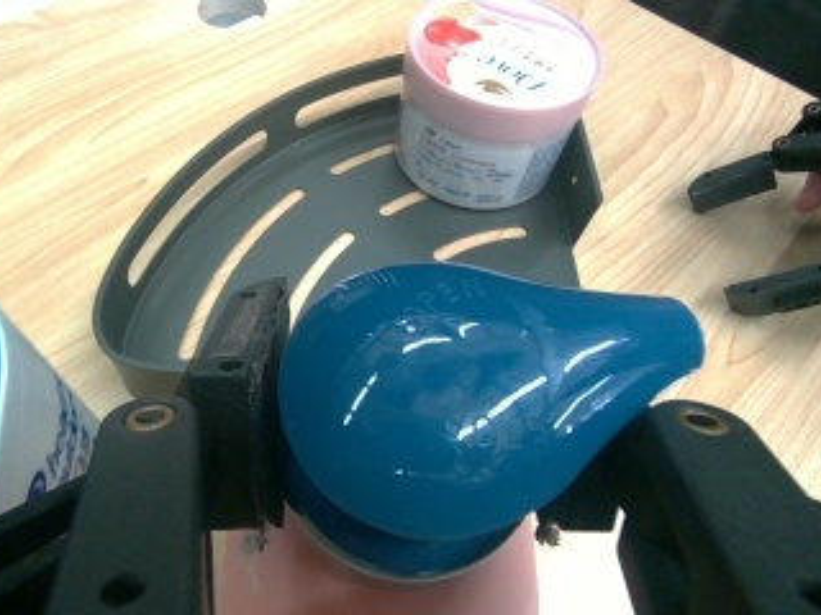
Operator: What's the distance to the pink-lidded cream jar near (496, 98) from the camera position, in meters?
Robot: 0.253 m
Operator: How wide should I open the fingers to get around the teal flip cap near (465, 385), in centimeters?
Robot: 5.1 cm
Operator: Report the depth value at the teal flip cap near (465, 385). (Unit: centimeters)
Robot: 7.3 cm
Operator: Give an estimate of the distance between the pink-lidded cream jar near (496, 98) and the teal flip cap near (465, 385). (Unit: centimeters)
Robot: 21.5 cm
